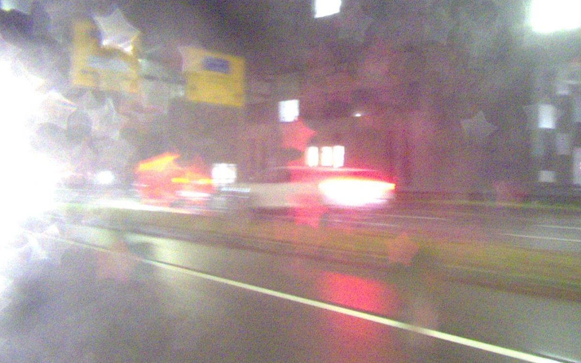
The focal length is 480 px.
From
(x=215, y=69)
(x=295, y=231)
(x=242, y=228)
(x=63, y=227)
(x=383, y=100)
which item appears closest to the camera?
(x=295, y=231)

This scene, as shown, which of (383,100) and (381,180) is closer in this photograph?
(381,180)

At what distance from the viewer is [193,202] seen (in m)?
21.8

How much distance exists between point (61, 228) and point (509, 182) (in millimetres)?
23161

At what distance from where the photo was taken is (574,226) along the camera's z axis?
12.3 meters

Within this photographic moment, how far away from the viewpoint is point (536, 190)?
26.0 metres

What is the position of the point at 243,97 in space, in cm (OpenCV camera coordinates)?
(-274, -486, 2911)

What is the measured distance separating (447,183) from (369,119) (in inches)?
292

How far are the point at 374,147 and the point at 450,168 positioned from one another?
19.4 ft

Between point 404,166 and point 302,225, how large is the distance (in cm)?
2346

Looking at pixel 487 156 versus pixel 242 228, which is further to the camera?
pixel 487 156

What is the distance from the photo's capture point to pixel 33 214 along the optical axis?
53.6 ft

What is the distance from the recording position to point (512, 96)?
26.8 meters

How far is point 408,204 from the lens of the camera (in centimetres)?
1156

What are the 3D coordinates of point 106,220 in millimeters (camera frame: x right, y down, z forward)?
(-4737, 964, 13169)

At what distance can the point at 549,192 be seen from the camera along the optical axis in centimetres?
2547

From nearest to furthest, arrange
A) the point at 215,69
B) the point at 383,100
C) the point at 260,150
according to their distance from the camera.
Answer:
the point at 215,69, the point at 383,100, the point at 260,150

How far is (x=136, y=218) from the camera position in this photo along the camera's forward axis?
12983 mm

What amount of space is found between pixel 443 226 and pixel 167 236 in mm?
6614

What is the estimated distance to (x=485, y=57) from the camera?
23024 mm

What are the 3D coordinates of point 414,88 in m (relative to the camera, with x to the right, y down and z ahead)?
(8.15, -5.91, 30.94)

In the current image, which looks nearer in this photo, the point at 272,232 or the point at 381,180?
the point at 272,232

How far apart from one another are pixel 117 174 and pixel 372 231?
5445 cm
